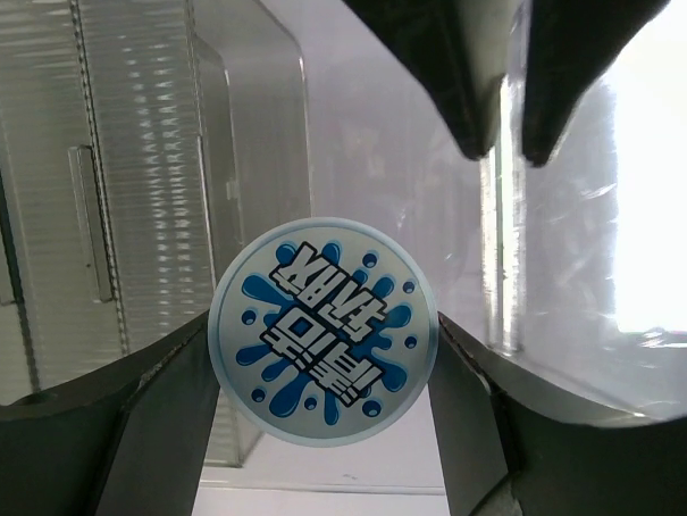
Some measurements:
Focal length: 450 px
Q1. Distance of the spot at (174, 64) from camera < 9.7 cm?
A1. No.

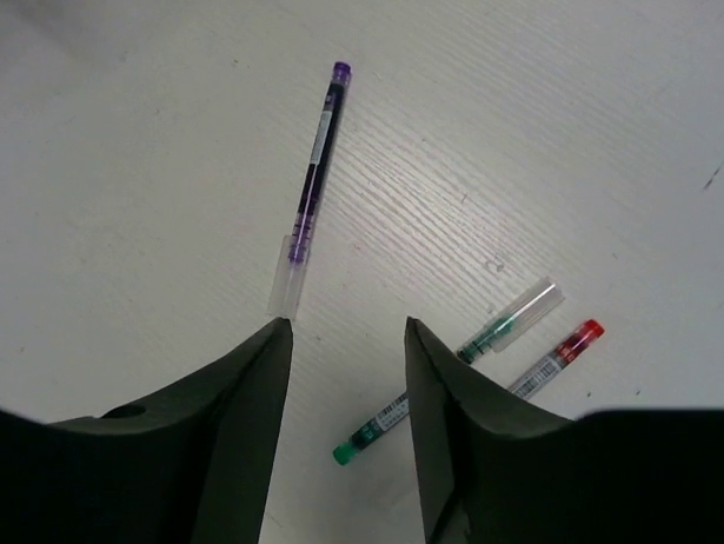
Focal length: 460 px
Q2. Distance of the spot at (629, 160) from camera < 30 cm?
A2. Yes.

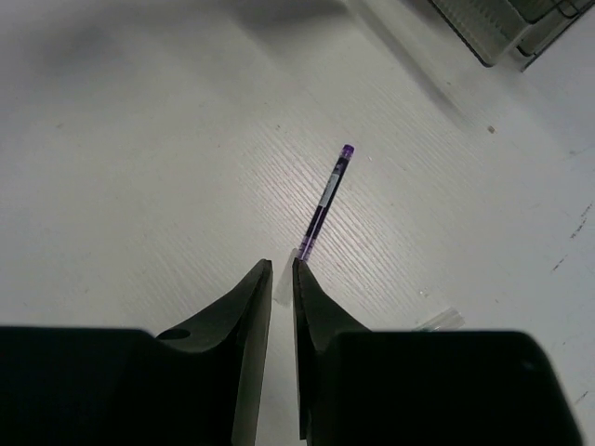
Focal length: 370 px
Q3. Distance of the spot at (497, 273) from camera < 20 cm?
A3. No.

